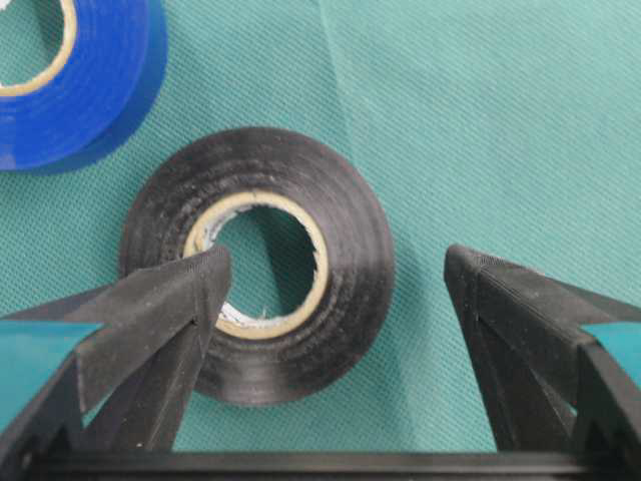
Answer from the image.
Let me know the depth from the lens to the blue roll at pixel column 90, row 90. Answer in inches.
6.3
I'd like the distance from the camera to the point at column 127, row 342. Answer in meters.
0.113
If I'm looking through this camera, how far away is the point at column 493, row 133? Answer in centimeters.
17.5
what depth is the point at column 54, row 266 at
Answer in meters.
0.179
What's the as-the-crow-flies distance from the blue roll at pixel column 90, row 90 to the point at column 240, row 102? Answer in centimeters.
4.0
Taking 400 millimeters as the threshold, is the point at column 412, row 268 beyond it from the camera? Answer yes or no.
No
